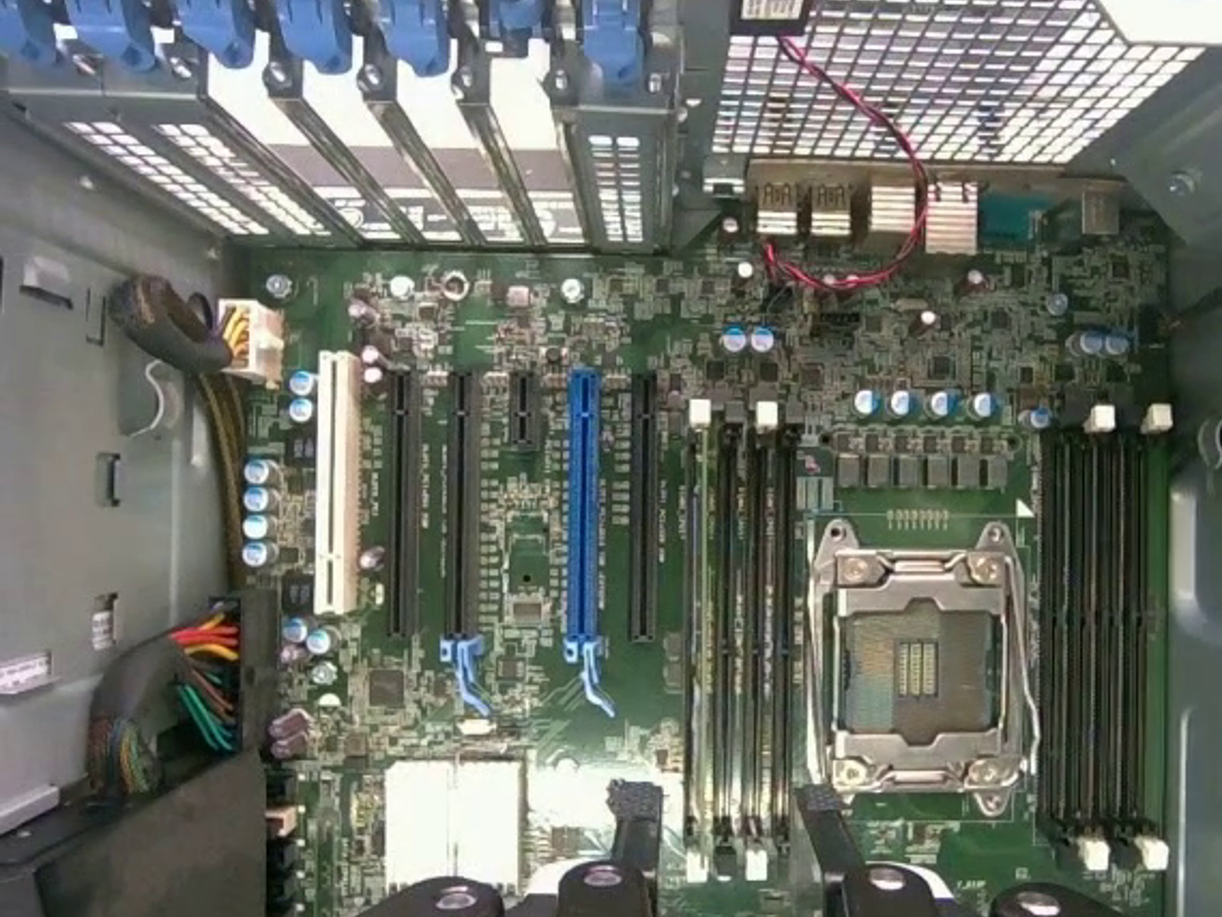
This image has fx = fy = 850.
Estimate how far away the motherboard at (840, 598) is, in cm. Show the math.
Physical size: about 30.7 cm
Opposite edges: (289, 619), (1165, 586)
Apparent size = sqrt((1165 - 289)^2 + (619 - 586)^2) = 877 px
Distance = focal length * physical size / apparent size = 850 * 30.7 / 877 = 29.8 cm
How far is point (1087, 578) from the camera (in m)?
0.30
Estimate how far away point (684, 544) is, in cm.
29.5
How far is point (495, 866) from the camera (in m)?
0.28
